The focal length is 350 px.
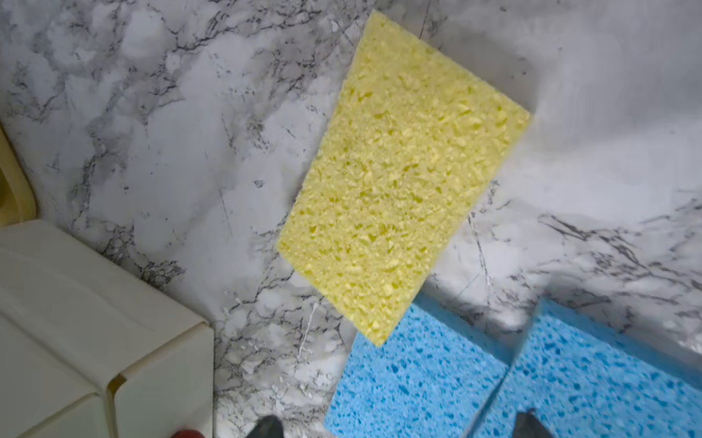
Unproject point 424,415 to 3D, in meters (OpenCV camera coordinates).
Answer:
(0.042, 0.104, 0.191)

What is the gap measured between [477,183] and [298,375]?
0.187 metres

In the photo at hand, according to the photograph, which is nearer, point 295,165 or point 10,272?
point 295,165

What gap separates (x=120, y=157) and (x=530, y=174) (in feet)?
0.910

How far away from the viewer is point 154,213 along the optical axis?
0.917ft

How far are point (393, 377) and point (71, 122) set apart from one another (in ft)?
0.966

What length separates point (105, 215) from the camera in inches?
12.39

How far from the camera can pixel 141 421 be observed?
0.818ft

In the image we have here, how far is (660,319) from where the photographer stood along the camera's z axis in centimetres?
12.7

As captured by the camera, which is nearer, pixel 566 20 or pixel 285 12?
pixel 566 20

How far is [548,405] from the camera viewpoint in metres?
0.148

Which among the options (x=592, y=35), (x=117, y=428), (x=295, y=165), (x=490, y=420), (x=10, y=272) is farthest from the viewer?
(x=10, y=272)

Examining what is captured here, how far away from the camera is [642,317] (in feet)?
0.428

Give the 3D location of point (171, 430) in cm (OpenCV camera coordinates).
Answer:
(-13.0, 14.6, 27.5)

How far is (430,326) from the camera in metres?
0.172

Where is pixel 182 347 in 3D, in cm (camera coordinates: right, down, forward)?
(-11.4, 8.4, 25.8)

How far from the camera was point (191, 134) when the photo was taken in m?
0.237

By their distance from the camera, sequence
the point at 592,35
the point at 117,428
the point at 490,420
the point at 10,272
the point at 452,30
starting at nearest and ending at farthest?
the point at 592,35, the point at 452,30, the point at 490,420, the point at 117,428, the point at 10,272

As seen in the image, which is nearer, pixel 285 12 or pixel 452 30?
pixel 452 30

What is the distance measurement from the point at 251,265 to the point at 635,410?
22.0 centimetres

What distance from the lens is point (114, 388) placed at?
0.226m

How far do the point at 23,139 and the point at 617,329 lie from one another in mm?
453
